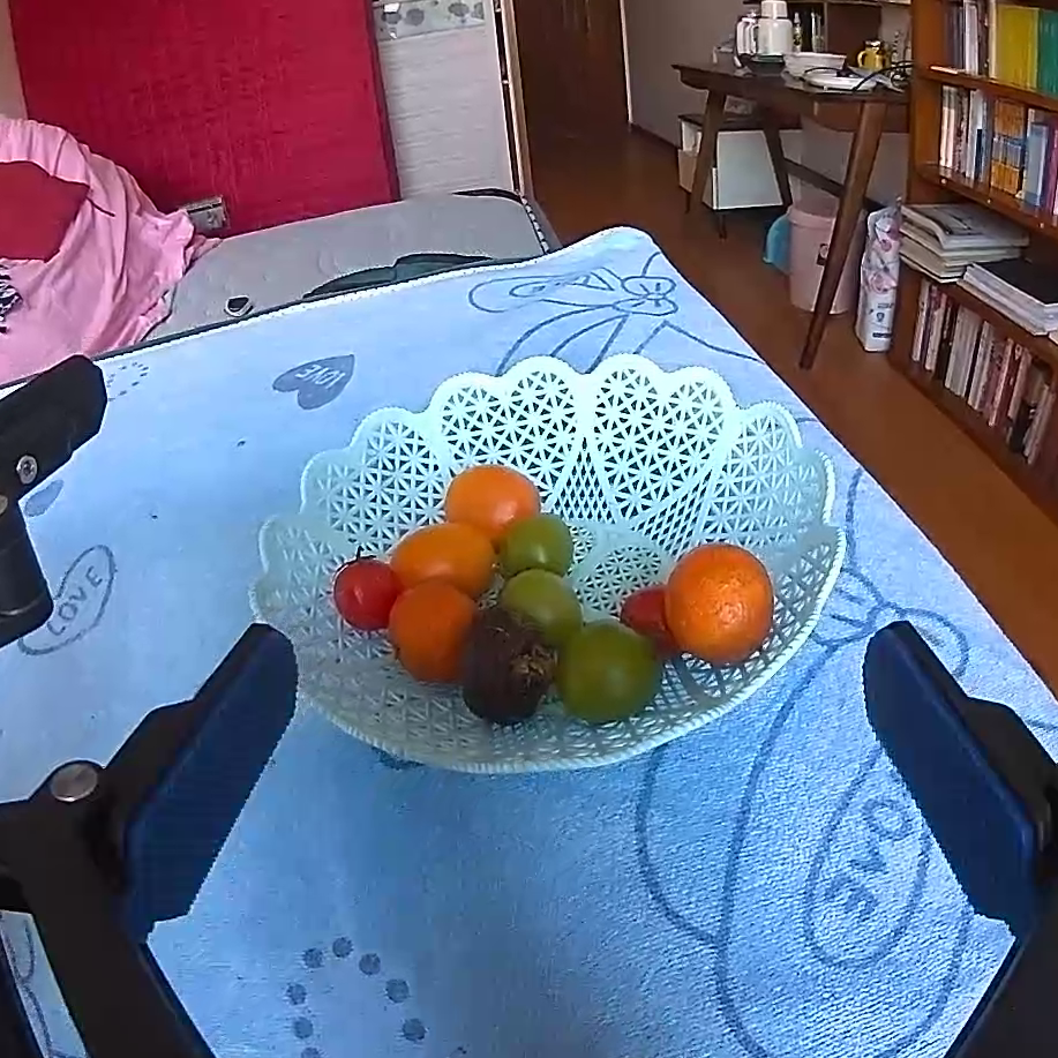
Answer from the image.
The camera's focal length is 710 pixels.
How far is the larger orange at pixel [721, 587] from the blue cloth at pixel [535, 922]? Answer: 12.0 centimetres.
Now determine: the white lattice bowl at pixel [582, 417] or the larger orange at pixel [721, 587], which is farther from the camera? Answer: The white lattice bowl.
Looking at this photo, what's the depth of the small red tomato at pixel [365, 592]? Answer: 25.6 centimetres.
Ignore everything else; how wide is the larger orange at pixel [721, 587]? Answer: 3.5 centimetres.
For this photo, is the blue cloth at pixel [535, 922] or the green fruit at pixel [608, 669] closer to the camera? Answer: The blue cloth.
